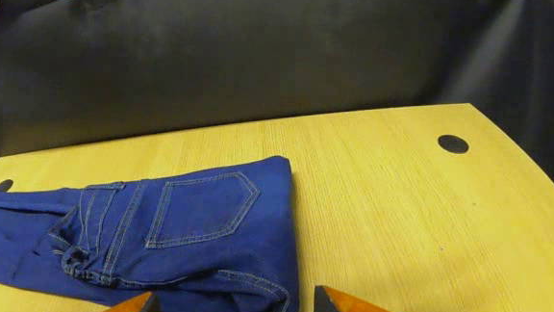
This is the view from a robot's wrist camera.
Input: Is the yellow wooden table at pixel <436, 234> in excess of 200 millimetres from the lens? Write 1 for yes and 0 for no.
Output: 1
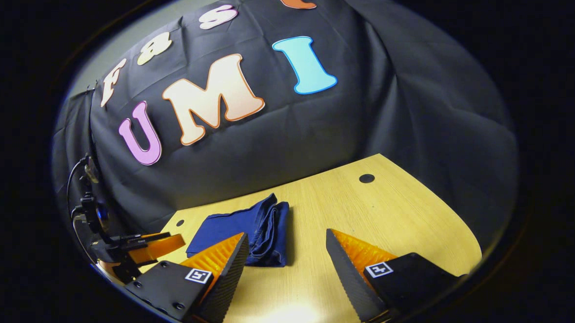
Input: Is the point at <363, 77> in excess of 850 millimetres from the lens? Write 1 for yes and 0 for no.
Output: 0
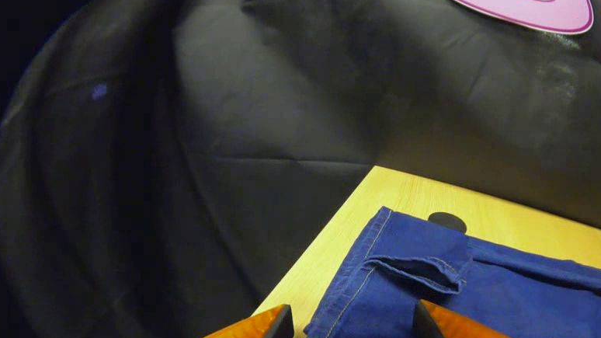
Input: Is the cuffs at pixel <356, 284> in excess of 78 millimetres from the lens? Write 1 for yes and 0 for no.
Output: 1
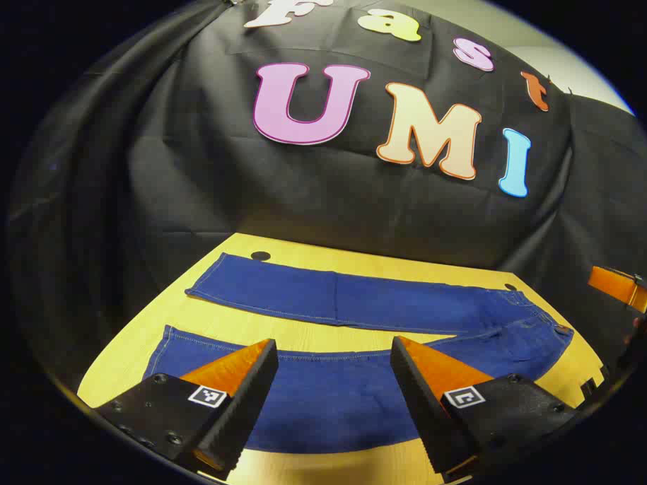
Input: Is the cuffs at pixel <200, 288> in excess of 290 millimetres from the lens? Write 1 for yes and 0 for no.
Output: 1
